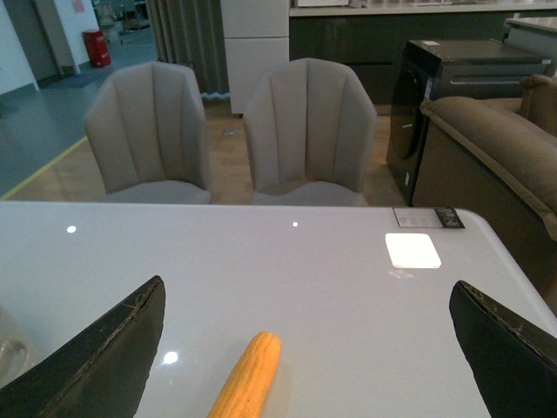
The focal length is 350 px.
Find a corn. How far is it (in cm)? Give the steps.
Location: (245, 377)
Edges: (232, 371), (269, 391)
Size in pixels = √((269 − 232)² + (391 − 371)²) = 42 px
True size ≈ 4.7 cm
Depth = focal length × true size ÷ size in pixels = 350 × 4.7 ÷ 42 = 39.2 cm
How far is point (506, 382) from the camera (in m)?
0.079
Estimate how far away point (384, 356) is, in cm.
47.0
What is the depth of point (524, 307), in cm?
54.6
